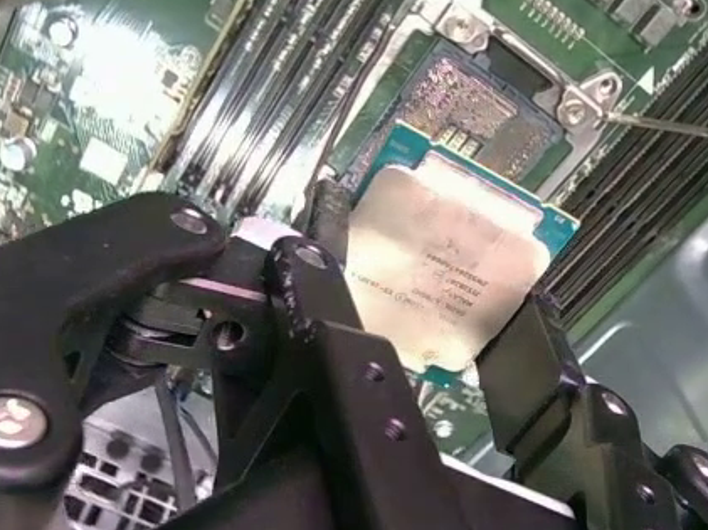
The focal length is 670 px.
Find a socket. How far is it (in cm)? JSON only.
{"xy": [478, 96], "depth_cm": 21.2}
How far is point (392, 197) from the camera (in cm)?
13.4
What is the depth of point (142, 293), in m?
0.091
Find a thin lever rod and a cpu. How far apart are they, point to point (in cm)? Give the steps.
Thin lever rod: pixel (688, 128), depth ≈ 22.0 cm
Cpu: pixel (444, 283), depth ≈ 14.4 cm
Offset in the image plane ≈ 10.4 cm
Depth offset = 22.0 − 14.4 = 7.6 cm
Total distance = √(offset in the image plane² + depth offset²) = √(10.4² + 7.6²) = 12.9 cm
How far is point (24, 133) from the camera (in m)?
0.218
